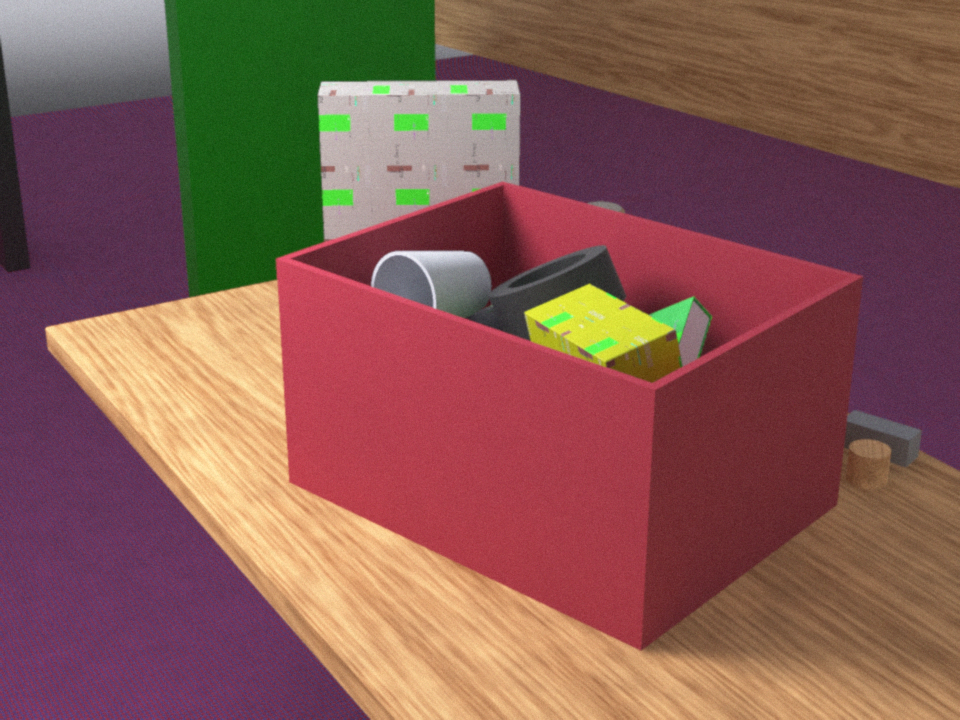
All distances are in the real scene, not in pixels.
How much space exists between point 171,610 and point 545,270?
144.3 centimetres

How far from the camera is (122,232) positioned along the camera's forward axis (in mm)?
4390

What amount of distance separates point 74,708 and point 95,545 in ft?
1.625

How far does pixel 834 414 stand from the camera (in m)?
1.284

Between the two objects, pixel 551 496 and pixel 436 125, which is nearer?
pixel 551 496

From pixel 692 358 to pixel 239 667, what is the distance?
141.5cm

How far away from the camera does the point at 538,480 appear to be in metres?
1.154

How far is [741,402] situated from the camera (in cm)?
114.9

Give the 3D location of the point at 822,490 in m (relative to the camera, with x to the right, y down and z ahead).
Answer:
(0.301, 0.115, 1.309)

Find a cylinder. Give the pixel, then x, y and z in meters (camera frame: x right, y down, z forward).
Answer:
(868, 464), at (0.354, 0.095, 1.358)

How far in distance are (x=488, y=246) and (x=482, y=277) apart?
15.2cm

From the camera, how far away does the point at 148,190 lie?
4761 millimetres

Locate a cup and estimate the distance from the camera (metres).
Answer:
(445, 274), 1.305 metres

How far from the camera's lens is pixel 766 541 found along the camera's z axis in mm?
1251

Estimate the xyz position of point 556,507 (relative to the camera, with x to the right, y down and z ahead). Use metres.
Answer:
(0.059, 0.114, 1.150)

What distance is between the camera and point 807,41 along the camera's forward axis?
5114 millimetres

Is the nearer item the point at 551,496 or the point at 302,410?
the point at 551,496

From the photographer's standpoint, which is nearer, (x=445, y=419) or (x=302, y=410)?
(x=445, y=419)

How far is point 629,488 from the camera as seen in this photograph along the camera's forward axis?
3.584 feet
